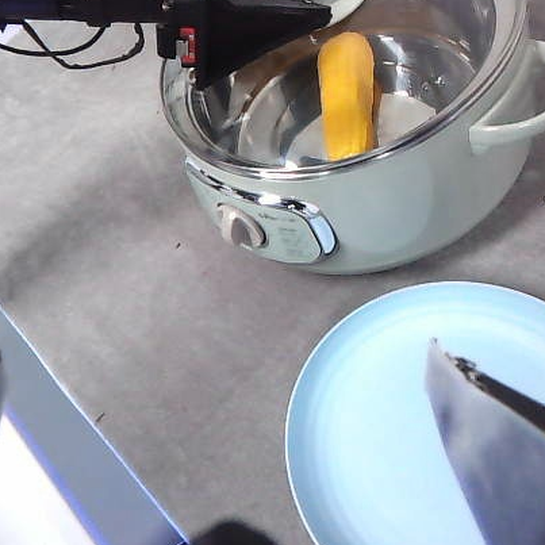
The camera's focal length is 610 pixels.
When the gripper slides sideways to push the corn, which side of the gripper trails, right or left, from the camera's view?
left
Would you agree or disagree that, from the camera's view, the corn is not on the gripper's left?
agree
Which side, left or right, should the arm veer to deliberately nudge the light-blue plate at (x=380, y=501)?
right
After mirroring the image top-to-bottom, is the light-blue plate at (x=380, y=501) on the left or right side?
right
